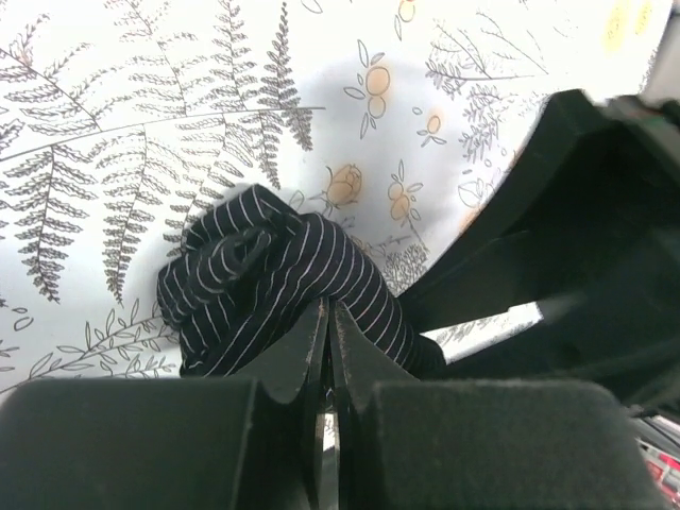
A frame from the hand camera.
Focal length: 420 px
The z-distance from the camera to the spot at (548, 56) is nine inches.
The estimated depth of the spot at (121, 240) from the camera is five inches.
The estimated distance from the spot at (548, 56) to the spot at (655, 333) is eight inches.
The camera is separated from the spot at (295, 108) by six inches.
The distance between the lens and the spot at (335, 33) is six inches.
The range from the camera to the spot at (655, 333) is four inches.
